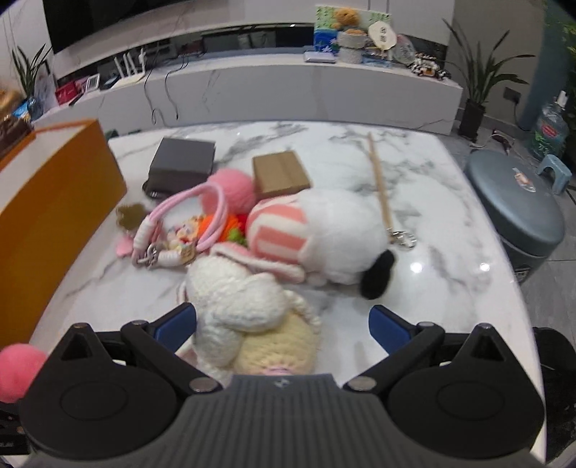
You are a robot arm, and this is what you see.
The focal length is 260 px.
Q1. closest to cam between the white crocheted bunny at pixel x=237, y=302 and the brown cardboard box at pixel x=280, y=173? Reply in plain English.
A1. The white crocheted bunny, by the look of it.

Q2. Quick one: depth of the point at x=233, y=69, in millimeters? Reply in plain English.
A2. Approximately 1058 mm.

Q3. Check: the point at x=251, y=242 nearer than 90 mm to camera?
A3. No.

